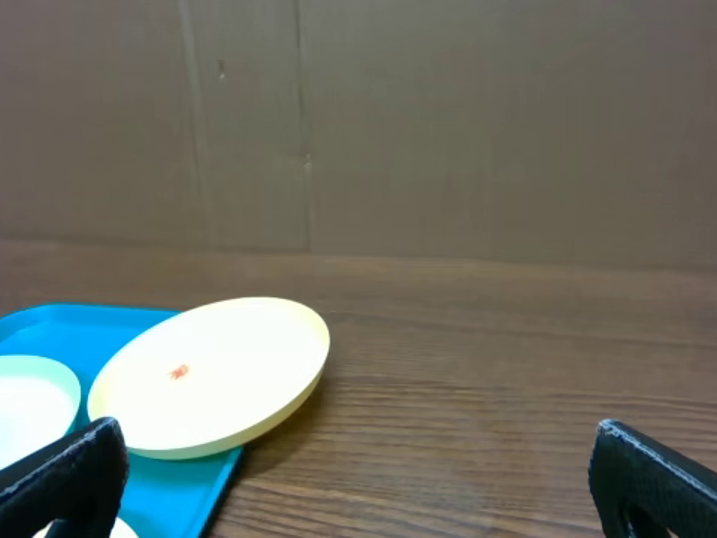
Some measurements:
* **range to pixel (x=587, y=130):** 53.5 cm
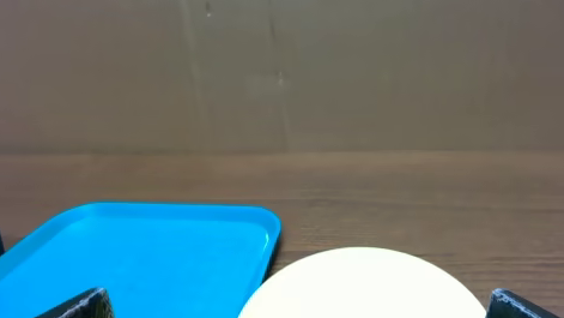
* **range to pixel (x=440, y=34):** 53.8 cm
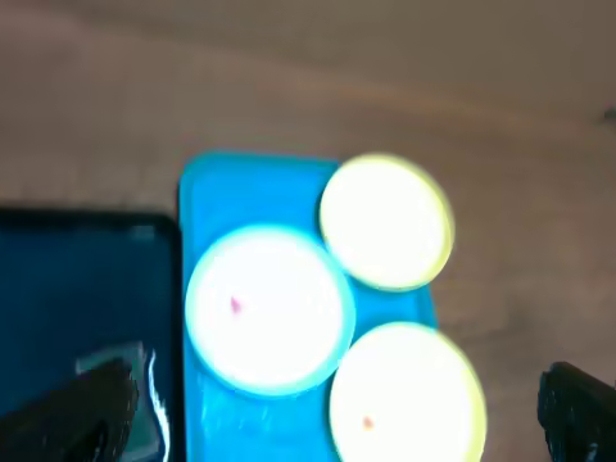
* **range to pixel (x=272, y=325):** 46.2 cm
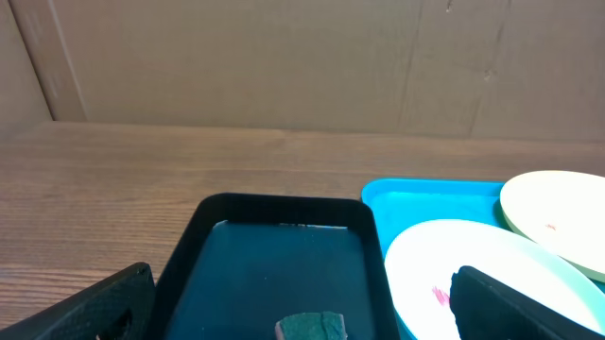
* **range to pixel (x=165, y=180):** 44.5 cm
